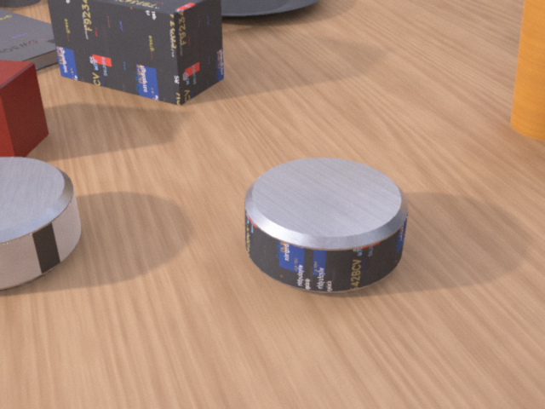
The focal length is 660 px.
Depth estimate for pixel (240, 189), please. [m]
About 0.411 m.
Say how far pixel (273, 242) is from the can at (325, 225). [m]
About 0.026 m.
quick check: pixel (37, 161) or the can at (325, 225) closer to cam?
The can at (325, 225).
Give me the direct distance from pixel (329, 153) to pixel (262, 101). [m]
About 0.098 m.
